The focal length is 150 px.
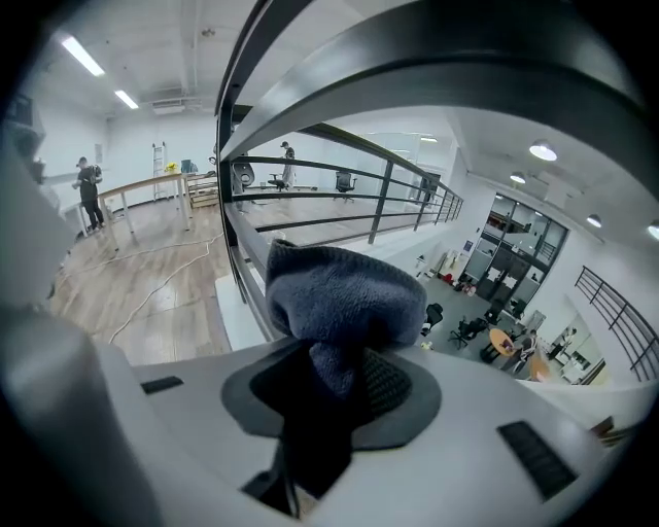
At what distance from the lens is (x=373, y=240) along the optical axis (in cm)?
158.5

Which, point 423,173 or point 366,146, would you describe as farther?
point 423,173

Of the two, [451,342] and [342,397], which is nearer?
[342,397]

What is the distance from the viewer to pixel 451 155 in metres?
2.906

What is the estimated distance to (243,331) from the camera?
2.067 feet

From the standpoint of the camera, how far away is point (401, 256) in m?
1.641

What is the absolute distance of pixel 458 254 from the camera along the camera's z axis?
5.479 metres

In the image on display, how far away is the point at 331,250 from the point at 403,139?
547.1 cm

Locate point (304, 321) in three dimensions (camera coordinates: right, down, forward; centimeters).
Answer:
(-1.7, 4.0, 9.6)

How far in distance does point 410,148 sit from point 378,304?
5.312 meters

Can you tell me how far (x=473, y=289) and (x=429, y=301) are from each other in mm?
2582

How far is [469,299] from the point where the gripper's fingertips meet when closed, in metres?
7.762

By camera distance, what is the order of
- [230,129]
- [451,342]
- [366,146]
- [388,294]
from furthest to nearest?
[451,342]
[366,146]
[230,129]
[388,294]

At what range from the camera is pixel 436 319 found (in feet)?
10.530

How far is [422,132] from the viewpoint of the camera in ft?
10.559

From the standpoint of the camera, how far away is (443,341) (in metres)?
3.532

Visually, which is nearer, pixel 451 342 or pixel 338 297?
pixel 338 297

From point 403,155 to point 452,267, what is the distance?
504.1 centimetres

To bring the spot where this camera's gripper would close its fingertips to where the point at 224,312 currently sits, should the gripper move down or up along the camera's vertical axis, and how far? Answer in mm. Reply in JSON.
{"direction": "down", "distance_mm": 224}

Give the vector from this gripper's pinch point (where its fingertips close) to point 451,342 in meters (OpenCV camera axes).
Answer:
(3.473, 2.315, 3.379)

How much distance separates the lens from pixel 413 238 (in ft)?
6.678

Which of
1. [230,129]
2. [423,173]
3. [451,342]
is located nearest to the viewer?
[230,129]

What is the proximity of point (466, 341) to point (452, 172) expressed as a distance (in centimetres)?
475.3

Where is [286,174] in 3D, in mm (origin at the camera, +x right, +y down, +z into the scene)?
(-1125, -2187, 3594)

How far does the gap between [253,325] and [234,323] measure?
0.106 metres

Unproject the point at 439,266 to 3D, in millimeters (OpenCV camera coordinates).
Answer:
(4941, 279, 6249)

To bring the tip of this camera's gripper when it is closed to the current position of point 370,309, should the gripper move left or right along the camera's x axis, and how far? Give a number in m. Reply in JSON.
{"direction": "right", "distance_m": 0.030}
